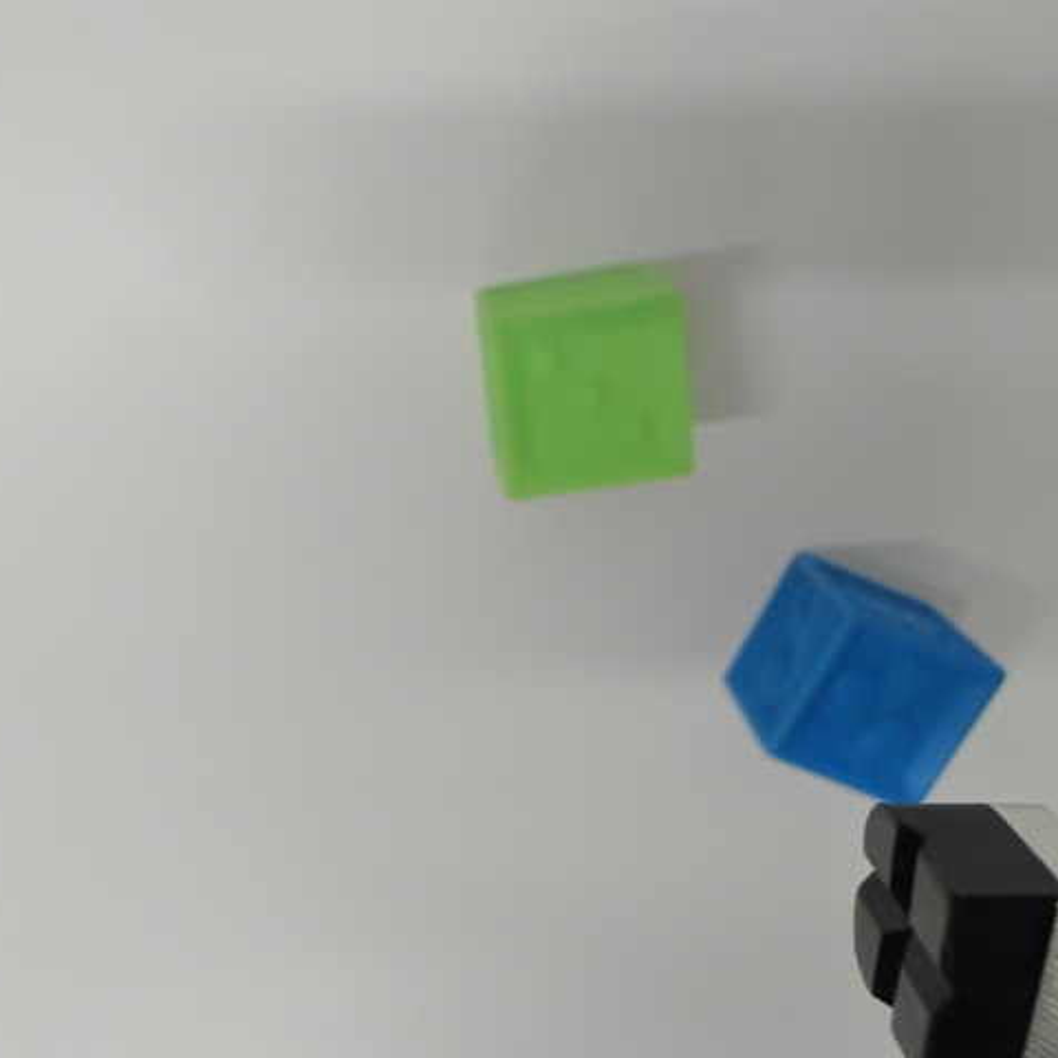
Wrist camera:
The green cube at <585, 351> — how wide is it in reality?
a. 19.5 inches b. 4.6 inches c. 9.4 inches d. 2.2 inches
d

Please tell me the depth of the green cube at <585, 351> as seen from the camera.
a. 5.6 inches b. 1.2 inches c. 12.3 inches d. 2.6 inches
c

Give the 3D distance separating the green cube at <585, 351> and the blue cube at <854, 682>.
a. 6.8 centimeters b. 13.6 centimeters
b

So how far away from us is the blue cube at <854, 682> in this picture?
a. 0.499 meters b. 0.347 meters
b

